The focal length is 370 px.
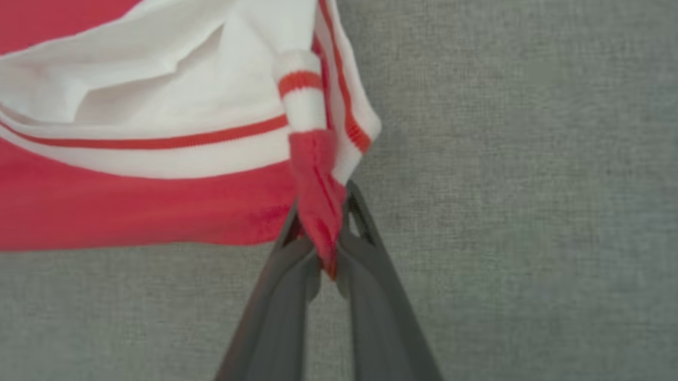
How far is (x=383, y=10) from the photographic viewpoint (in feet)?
0.45

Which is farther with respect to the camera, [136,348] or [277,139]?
[136,348]

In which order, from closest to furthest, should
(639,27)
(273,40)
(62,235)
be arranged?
(273,40)
(639,27)
(62,235)

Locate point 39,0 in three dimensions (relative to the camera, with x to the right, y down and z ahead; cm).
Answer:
(-14.0, -8.8, 15.0)

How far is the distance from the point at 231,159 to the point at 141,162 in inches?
1.30

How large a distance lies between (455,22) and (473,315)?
10.5 centimetres

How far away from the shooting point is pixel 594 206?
0.13 m

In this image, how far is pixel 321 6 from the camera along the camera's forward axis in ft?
0.35

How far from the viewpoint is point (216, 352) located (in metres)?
0.15

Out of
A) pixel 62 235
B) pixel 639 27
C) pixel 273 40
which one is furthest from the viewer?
pixel 62 235

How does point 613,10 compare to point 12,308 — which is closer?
point 613,10

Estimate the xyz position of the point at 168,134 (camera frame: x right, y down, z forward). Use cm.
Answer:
(-5.6, -1.8, 11.5)

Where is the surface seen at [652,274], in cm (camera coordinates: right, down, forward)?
(10.3, 2.7, 12.6)

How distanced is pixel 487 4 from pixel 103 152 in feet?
0.48

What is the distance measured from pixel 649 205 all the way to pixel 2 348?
28.0 centimetres

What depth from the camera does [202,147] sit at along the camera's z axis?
0.11 metres

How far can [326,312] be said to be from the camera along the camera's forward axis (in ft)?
0.46

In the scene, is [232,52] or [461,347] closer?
[232,52]

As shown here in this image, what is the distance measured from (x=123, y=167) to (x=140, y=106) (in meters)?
0.02

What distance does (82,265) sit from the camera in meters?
0.16

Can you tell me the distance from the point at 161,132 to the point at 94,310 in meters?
0.10

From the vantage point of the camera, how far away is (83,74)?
11.9 cm

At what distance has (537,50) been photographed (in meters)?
0.13
